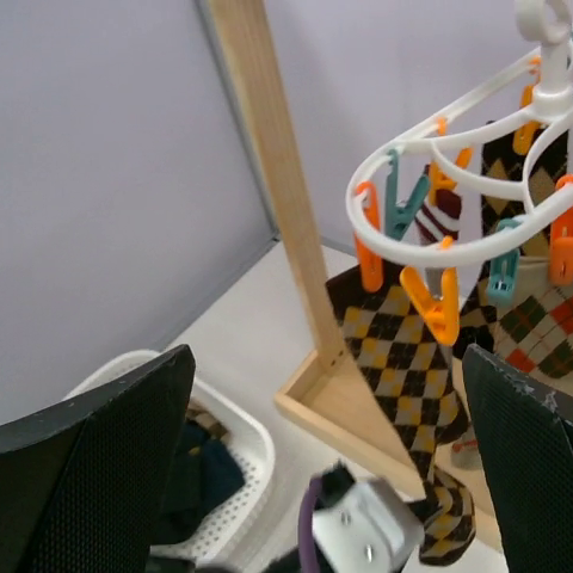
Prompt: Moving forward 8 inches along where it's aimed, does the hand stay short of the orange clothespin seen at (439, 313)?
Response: no

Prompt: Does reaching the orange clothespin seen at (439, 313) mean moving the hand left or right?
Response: right

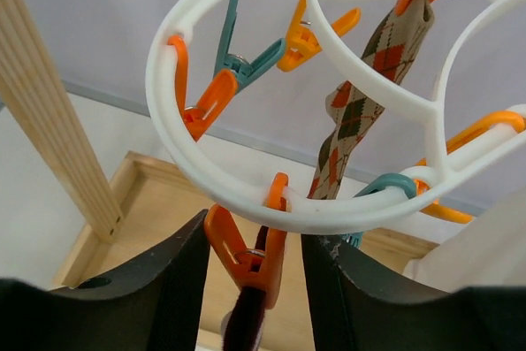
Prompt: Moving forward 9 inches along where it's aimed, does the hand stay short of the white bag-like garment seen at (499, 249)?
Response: no

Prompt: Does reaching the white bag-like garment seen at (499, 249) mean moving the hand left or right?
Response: right

